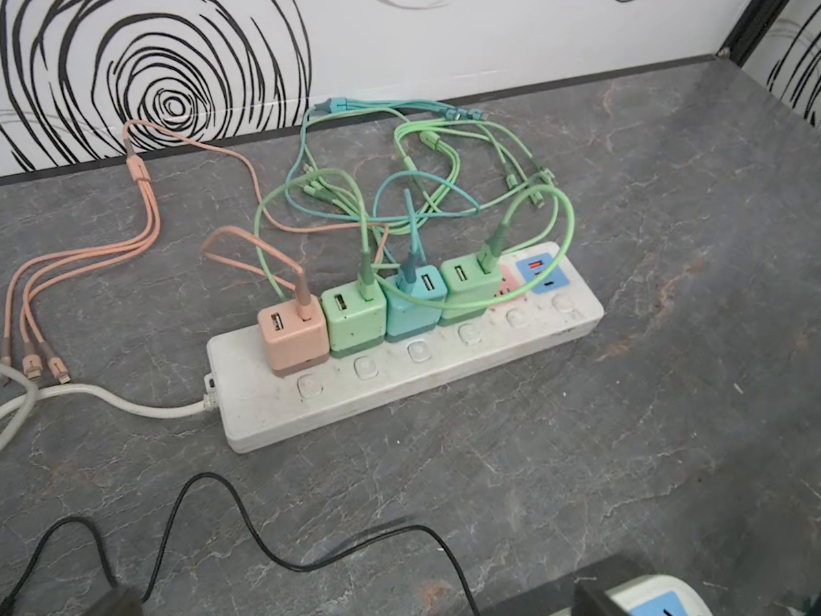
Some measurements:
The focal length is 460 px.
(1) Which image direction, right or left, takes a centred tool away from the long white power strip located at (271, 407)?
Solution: right
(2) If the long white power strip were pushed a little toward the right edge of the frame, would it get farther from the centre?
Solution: no
